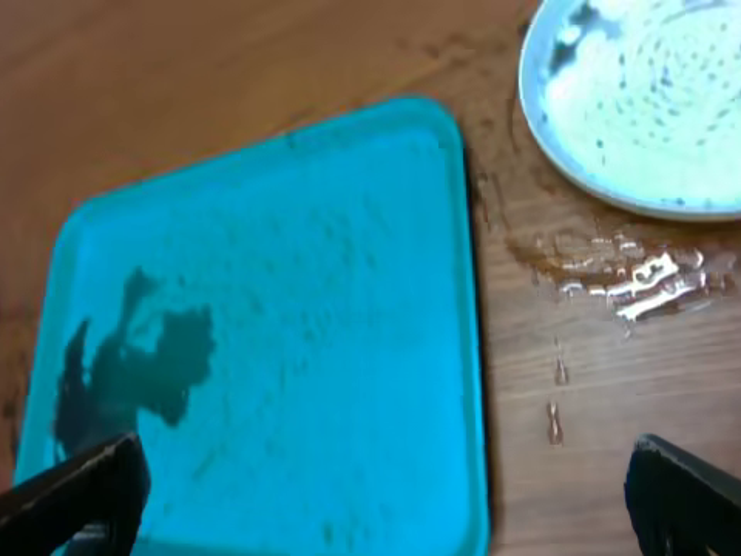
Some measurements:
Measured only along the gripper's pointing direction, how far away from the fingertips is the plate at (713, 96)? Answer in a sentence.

I'd say 191mm.

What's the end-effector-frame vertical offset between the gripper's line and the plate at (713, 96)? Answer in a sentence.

You need 50mm up.

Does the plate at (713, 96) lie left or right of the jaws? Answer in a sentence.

It's right for the plate at (713, 96).

